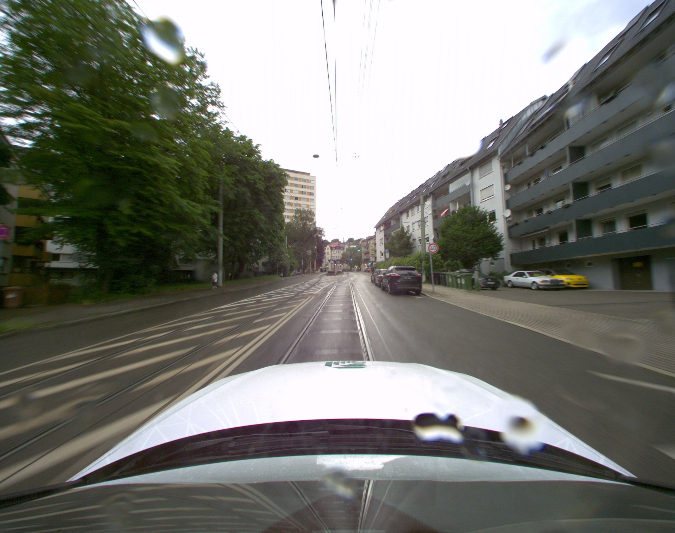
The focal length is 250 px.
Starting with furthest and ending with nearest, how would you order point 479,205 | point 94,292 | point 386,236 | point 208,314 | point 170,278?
1. point 386,236
2. point 170,278
3. point 479,205
4. point 94,292
5. point 208,314

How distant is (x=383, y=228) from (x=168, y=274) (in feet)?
134

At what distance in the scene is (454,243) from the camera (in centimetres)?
2316

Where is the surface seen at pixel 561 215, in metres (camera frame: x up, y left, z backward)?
(3.75, -16.79, -19.30)

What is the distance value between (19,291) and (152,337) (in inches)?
403

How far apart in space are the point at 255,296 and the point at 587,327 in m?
14.4

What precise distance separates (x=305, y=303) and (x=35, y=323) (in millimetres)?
8708

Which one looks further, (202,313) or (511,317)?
(202,313)

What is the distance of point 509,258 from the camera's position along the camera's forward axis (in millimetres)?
25160

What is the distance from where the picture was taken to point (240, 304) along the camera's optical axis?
11518mm

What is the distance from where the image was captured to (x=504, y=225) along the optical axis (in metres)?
25.6

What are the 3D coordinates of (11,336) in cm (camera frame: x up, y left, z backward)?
(-190, 898, -685)

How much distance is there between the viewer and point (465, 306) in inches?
394

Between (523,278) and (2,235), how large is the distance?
26456mm

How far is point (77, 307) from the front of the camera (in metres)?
11.3

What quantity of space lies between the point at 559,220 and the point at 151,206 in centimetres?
2716

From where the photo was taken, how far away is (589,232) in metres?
18.2

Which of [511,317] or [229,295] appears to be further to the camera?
[229,295]

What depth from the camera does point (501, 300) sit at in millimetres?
10953

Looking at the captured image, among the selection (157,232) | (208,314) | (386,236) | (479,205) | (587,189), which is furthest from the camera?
(386,236)

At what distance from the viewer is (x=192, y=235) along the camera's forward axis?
14.6 meters

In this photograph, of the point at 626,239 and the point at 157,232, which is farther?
the point at 626,239

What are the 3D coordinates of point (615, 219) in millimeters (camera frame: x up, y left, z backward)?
(3013, -18413, -17010)
